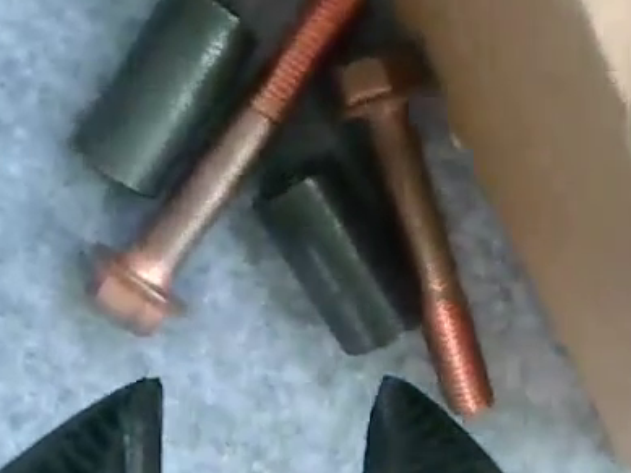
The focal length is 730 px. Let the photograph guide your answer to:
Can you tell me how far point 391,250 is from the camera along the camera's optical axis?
0.135 m

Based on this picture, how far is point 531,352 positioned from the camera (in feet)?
0.497

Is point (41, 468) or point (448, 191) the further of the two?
point (448, 191)

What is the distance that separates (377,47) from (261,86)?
0.025 meters

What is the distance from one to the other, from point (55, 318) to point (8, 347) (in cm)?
1.0

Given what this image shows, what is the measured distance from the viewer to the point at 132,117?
0.117m

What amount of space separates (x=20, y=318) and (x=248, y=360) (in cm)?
4.4

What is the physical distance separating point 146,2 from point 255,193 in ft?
0.128

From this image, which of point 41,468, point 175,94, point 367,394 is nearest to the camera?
point 41,468

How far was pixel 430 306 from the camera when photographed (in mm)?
138

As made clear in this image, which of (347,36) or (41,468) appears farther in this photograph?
(347,36)

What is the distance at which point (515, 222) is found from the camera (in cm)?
13.8

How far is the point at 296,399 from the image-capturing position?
0.475ft

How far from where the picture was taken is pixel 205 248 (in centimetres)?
13.7

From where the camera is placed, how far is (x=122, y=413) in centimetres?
10.7

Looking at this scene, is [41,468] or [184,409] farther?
[184,409]

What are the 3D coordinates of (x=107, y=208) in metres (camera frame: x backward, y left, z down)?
(-0.132, 0.038, -0.005)

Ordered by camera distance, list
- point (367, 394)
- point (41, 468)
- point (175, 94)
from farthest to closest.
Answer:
point (367, 394) > point (175, 94) > point (41, 468)

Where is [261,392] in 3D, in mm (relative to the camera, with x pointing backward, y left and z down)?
(-143, 11, 31)

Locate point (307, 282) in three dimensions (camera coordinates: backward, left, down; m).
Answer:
(-0.132, 0.001, 0.008)

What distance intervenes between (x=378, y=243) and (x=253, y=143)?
0.094 ft

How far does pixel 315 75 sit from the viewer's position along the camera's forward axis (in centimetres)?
13.2

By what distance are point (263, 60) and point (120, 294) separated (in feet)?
0.162
